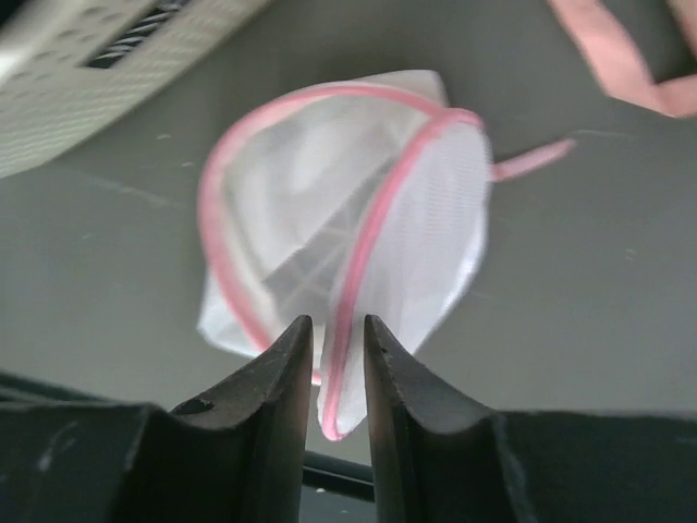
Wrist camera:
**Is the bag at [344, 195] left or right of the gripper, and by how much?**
Around 0.2 cm right.

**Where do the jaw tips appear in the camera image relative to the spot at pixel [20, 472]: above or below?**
In the camera image, the jaw tips are above the spot at pixel [20, 472].

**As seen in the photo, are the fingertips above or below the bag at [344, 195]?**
In the photo, the fingertips are below the bag at [344, 195].

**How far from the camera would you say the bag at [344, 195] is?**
The bag at [344, 195] sits about 22.9 cm away.

